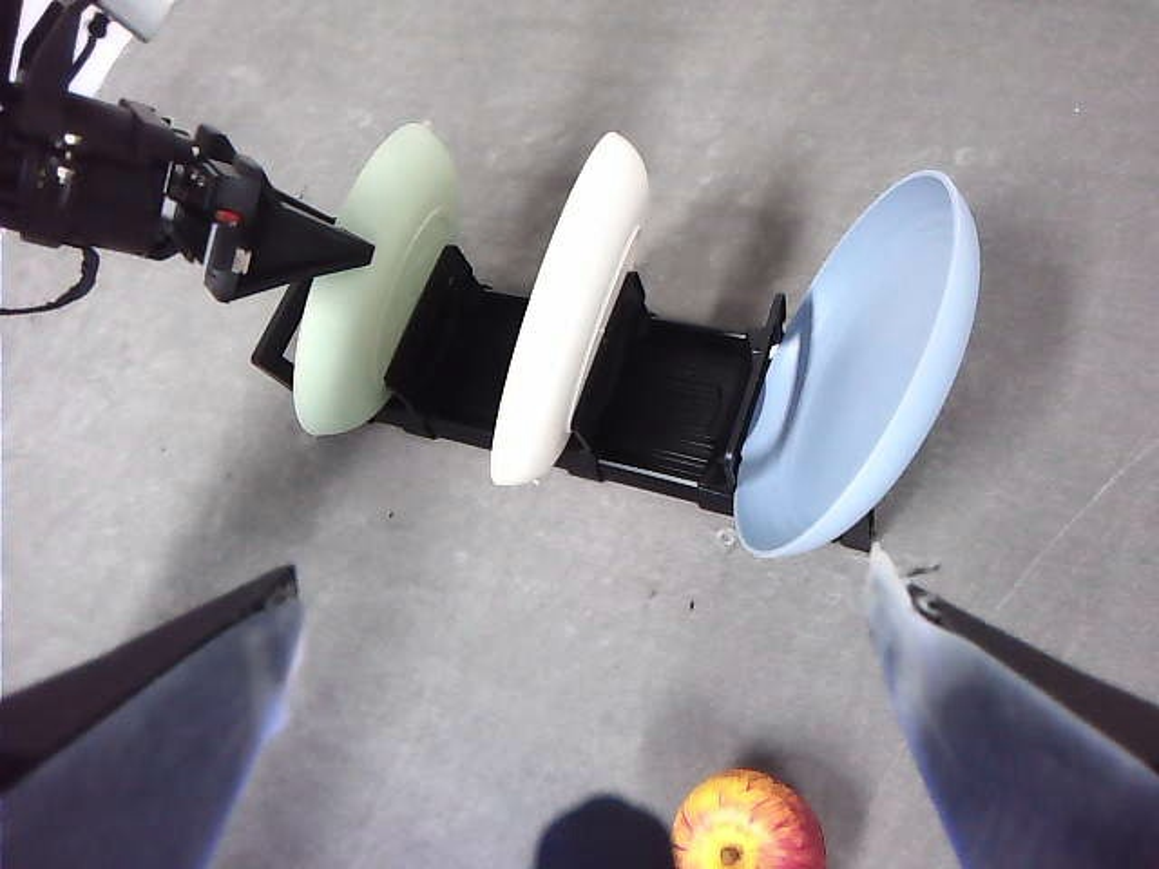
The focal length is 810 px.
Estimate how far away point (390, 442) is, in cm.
57.8
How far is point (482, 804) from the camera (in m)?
0.461
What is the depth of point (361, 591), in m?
0.536
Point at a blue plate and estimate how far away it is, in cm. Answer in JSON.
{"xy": [866, 361], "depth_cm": 41.4}
